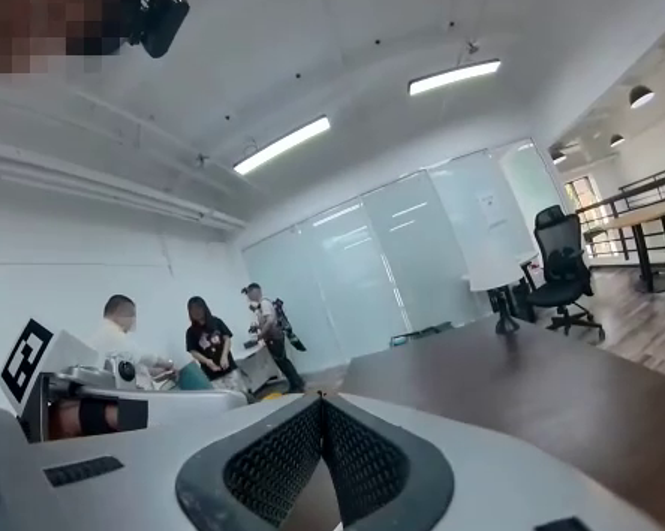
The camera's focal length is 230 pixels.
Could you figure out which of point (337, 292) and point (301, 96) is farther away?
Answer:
point (337, 292)
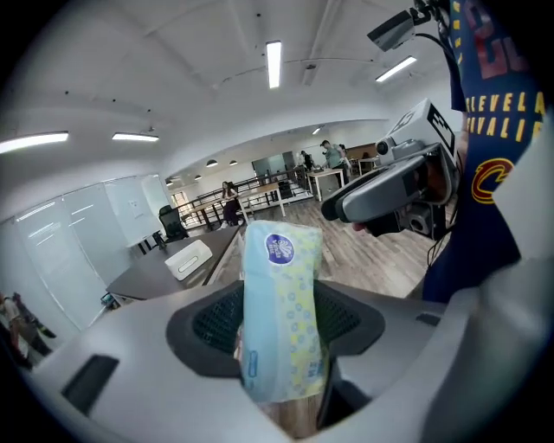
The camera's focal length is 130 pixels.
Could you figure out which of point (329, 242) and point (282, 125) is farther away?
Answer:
point (282, 125)
